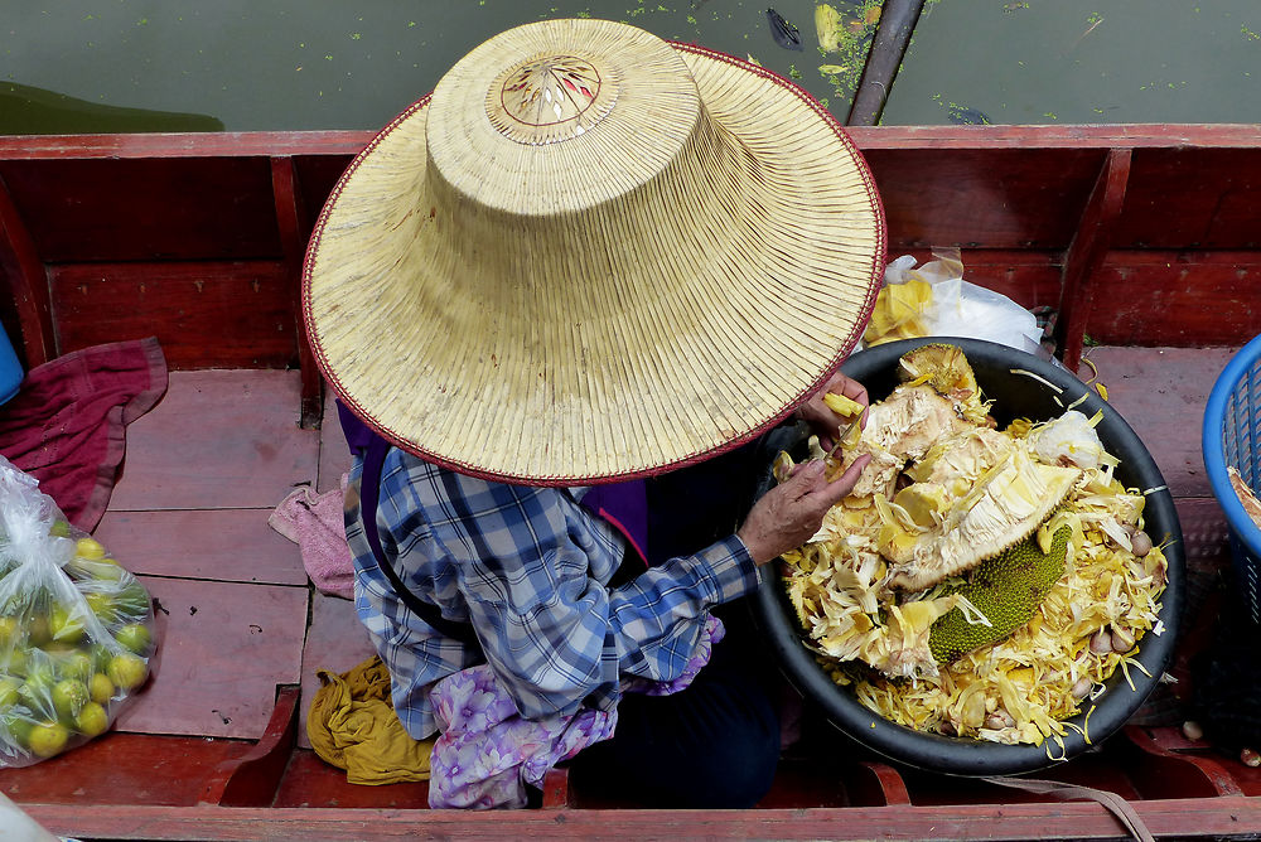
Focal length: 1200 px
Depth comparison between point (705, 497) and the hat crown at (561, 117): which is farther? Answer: point (705, 497)
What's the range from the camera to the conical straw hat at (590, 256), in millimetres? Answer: 899 mm
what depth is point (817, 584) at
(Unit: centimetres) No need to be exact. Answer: 124 cm
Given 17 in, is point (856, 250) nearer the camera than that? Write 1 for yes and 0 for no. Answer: 0
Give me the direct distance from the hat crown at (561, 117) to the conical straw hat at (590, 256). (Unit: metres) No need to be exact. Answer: 0.10 m
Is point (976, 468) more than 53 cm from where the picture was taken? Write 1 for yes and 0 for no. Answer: 1
